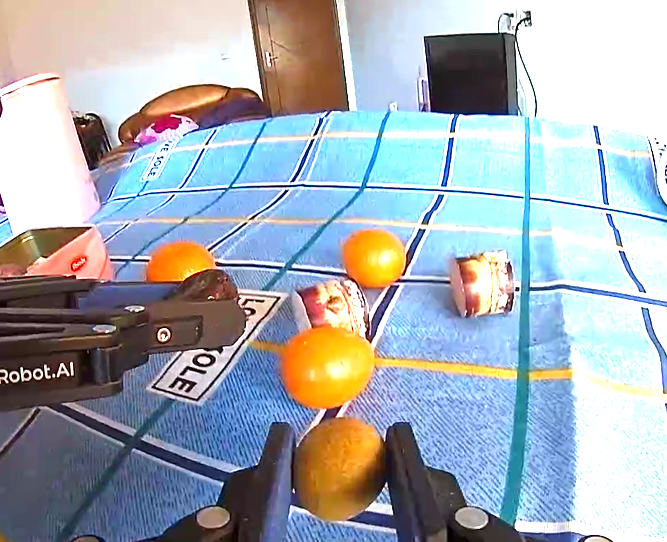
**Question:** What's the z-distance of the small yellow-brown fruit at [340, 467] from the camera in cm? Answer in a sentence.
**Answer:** It's 9.8 cm away.

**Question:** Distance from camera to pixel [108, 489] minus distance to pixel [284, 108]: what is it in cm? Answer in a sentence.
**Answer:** My estimate is -416.9 cm.

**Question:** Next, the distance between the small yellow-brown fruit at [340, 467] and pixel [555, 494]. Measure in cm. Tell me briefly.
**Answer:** Around 8.2 cm, point to point.

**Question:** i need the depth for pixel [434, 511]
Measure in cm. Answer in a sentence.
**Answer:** I'd estimate 7.4 cm.

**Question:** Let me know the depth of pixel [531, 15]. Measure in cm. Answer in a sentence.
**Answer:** Pixel [531, 15] sits about 135.3 cm away.

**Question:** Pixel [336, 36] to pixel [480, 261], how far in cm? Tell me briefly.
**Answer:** Best guess: 459.9 cm.

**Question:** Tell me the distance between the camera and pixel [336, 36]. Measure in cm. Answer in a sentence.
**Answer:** It's 407.5 cm away.

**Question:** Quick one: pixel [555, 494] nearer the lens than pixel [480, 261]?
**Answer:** Yes

